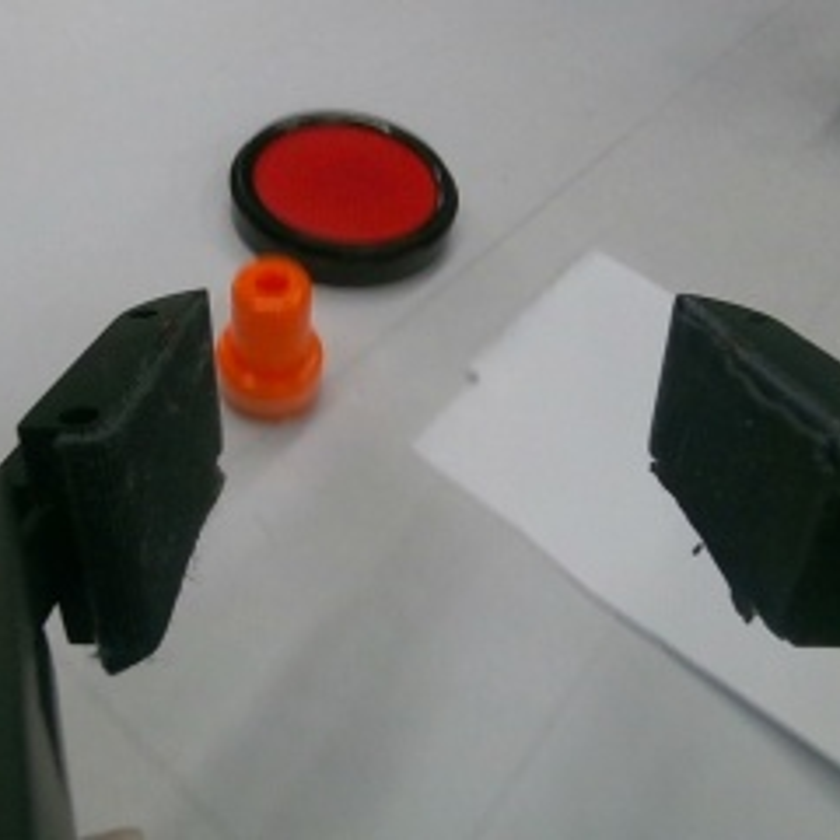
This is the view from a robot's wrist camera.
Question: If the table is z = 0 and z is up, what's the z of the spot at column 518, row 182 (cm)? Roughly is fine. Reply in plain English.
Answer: Measured up from the table, the spot at column 518, row 182 is at 0 cm.

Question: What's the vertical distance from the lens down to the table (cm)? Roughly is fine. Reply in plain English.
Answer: The lens's height over the table is 16 cm.

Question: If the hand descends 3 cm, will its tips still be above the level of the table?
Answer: Yep

